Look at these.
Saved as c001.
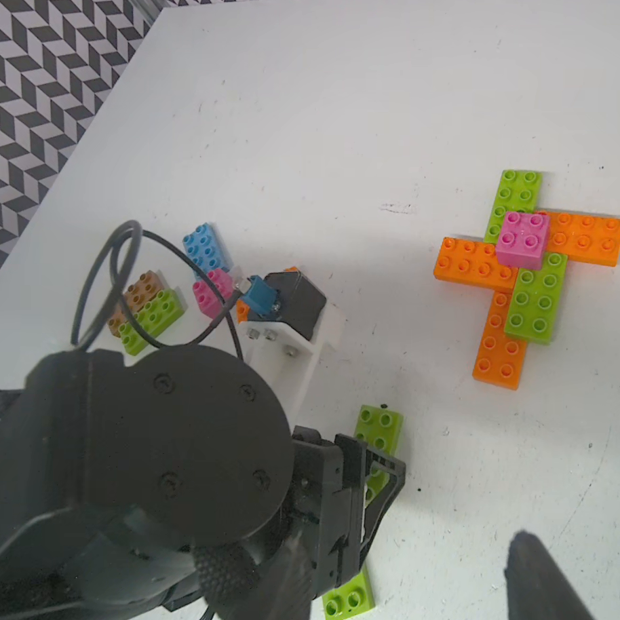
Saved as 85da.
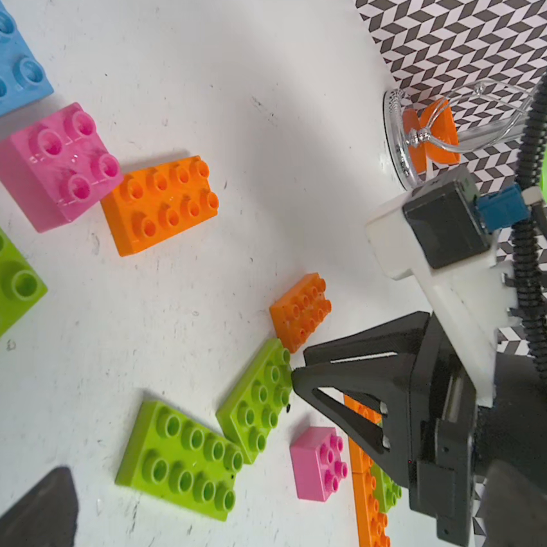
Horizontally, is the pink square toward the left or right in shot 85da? left
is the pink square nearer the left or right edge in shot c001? right
